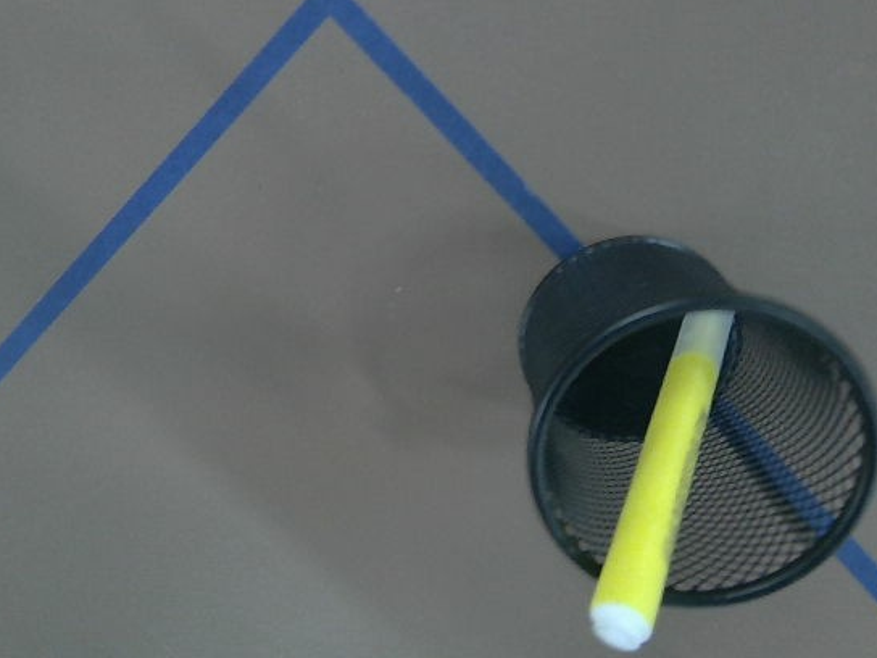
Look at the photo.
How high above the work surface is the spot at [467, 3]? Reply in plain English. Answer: Its height is 0.0 centimetres.
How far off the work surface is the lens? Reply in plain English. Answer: The camera is at 28.7 centimetres.
